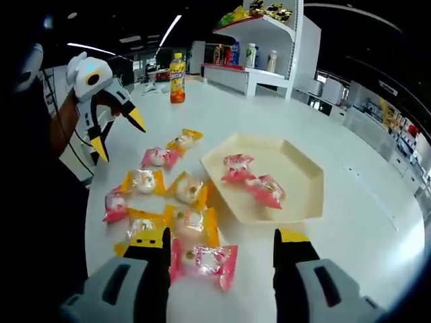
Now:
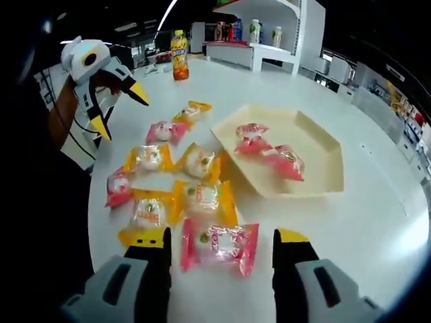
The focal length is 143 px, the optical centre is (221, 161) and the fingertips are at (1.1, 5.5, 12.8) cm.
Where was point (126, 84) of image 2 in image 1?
[125, 109]
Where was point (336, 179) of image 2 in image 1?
[315, 205]
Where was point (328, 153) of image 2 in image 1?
[311, 180]
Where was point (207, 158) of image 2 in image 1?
[196, 187]
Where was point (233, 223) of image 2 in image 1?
[215, 244]
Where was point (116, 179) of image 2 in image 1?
[113, 198]
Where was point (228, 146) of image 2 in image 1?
[215, 176]
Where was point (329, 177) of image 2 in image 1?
[309, 204]
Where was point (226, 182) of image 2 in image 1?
[211, 208]
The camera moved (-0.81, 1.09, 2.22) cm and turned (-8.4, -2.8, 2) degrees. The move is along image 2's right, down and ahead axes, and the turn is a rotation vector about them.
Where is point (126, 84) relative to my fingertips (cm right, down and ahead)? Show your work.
Match in image 1: (125, 109)
Lens distortion: too large to triangulate
Depth by eye ≈ 16.9 cm
Right of the camera ≈ -15.8 cm
Down from the camera ≈ -12.8 cm
Offset = (right, down, depth) - fingertips = (-15.8, -12.8, 16.9) - (1.1, 5.5, 12.8) = (-16.9, -18.3, 4.1) cm
Between the fingers? no
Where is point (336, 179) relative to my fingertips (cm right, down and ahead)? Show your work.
Match in image 1: (315, 205)
Lens distortion: too large to triangulate
Depth by eye ≈ 14.4 cm
Right of the camera ≈ 15.3 cm
Down from the camera ≈ 2.3 cm
Offset = (right, down, depth) - fingertips = (15.3, 2.3, 14.4) - (1.1, 5.5, 12.8) = (14.2, -3.2, 1.6) cm
Between the fingers? no
